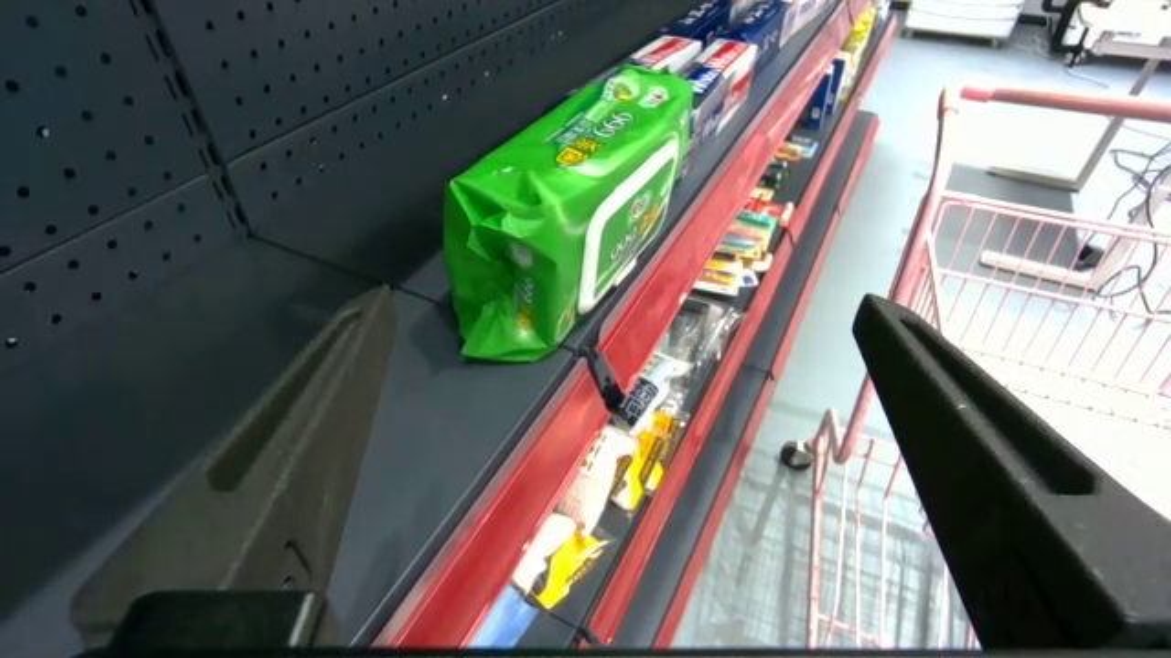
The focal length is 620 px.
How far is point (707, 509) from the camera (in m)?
1.167
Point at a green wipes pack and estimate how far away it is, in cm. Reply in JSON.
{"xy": [577, 201], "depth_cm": 29.9}
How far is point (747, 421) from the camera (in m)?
1.310
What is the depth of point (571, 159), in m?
0.320
